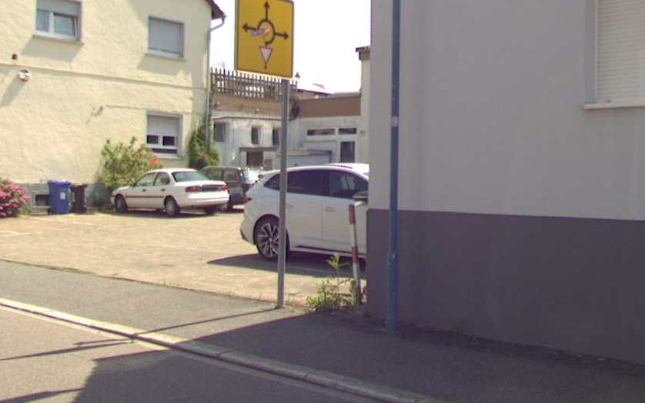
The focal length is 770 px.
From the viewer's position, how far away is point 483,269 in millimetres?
6964

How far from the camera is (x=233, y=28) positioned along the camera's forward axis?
7.40 metres

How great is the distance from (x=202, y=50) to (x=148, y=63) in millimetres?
2596

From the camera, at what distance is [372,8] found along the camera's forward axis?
7.82 meters

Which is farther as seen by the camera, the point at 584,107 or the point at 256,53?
the point at 256,53

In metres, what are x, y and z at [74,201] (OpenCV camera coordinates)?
(-8.07, -0.01, 24.93)

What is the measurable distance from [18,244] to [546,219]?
12.8 meters

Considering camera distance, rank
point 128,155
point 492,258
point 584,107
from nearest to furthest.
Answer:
point 584,107
point 492,258
point 128,155

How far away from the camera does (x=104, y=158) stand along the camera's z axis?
26.4 meters

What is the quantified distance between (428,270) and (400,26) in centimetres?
228

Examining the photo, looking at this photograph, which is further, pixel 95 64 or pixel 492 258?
pixel 95 64

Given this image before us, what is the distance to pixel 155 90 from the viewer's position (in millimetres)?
27867

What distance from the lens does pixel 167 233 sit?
18257 mm

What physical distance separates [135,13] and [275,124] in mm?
7851

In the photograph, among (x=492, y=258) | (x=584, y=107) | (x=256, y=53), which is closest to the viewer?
(x=584, y=107)

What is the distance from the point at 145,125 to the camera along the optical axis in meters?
27.6

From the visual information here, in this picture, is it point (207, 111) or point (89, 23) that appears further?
point (207, 111)

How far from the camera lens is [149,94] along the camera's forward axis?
27.7 metres

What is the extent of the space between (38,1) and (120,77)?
12.1 feet

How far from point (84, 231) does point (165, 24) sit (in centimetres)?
1163

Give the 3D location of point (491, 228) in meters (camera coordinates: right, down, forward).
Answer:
(1.51, 0.23, 6.89)

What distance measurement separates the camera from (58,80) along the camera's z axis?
25.1 metres

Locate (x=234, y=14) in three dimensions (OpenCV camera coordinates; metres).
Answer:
(-0.87, -1.79, 7.44)
